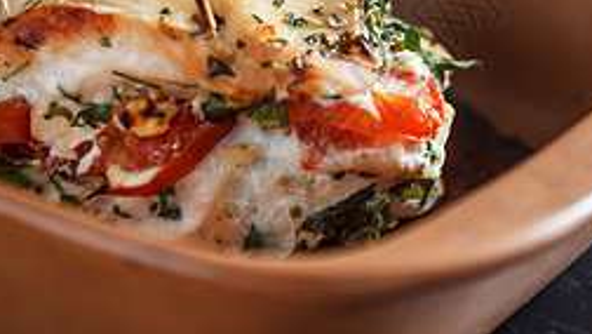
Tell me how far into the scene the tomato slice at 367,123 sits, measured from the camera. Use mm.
455 millimetres
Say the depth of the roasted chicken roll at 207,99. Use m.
0.458 metres
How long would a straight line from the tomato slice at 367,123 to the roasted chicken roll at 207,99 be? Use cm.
3.5 centimetres
